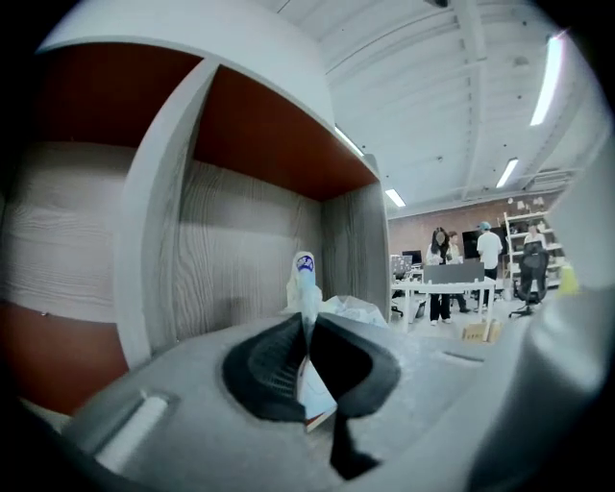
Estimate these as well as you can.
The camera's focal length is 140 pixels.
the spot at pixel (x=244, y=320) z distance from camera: 173mm
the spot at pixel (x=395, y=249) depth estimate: 4277mm
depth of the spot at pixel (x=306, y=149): 150mm
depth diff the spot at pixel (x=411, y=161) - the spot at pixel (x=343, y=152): 1982mm
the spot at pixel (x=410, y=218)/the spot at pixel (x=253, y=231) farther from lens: the spot at pixel (x=410, y=218)
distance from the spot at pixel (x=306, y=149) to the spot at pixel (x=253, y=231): 126mm
